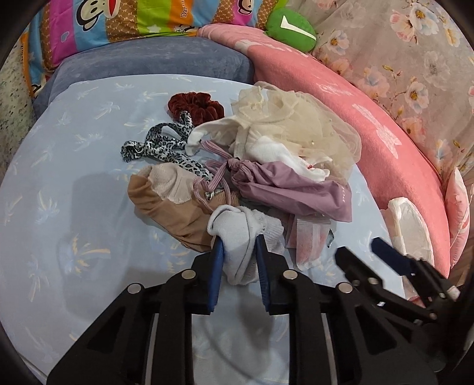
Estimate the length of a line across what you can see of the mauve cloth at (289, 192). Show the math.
Physical span ~ 3.6 cm
Edges: (283, 210), (296, 172)
Span in pixels = sqrt((296 - 283)**2 + (210 - 172)**2) = 40 px
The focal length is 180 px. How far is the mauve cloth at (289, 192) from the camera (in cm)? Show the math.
Depth = focal length * physical span / span in pixels = 180 * 3.6 / 40 = 16.2 cm
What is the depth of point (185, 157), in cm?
19.5
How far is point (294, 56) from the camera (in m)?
0.60
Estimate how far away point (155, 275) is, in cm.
12.8
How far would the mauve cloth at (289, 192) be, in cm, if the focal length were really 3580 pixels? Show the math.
Depth = focal length * physical span / span in pixels = 3580 * 3.6 / 40 = 322.2 cm
